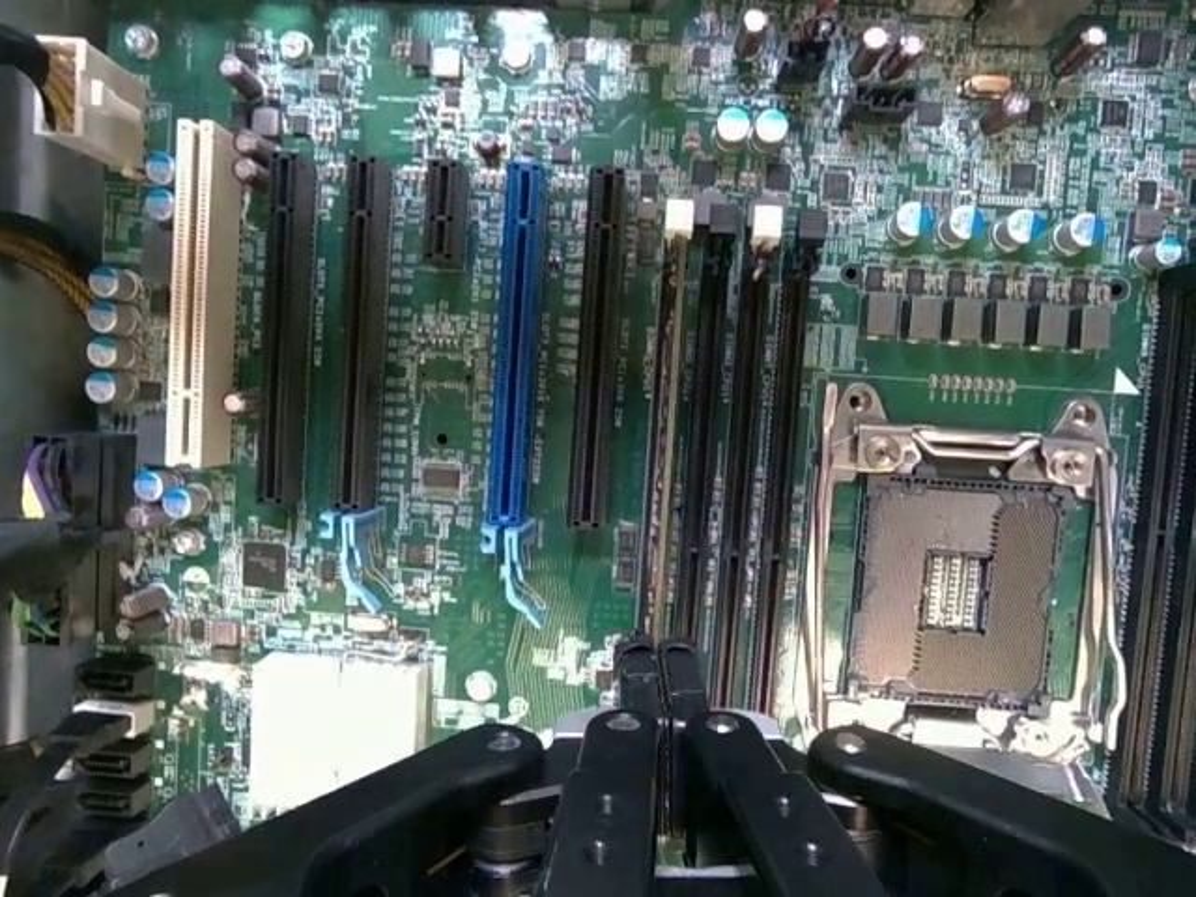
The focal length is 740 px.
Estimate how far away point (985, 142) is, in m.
0.18
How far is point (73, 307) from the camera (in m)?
0.19
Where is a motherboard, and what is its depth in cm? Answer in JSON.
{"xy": [533, 335], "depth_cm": 18.7}
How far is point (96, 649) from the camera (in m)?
0.20
